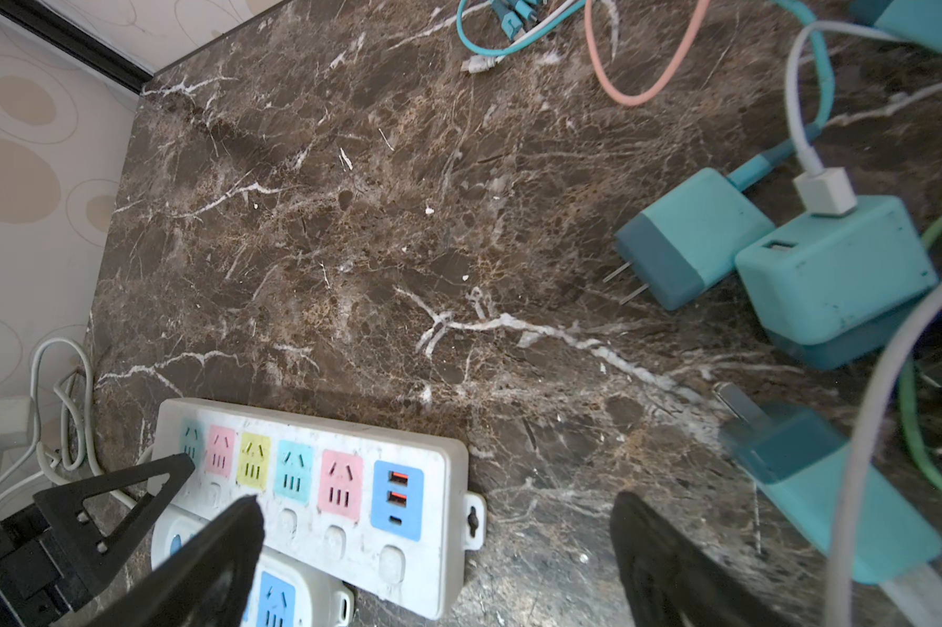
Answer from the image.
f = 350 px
In the picture, do the jaws of the gripper sit to the left or to the right of the teal plug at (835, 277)? Left
i'm wondering: would 10 cm forward take the fingertips past the white power strip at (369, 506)? True or false? True
In the image, should the teal plug move up or down to reach the white power strip? Down
For the white power strip, the stationary target, which direction must the teal plug be moved horizontally in the image? Left
When the teal plug is moved over to the white power strip, does it end up farther from the camera or closer to it? Farther
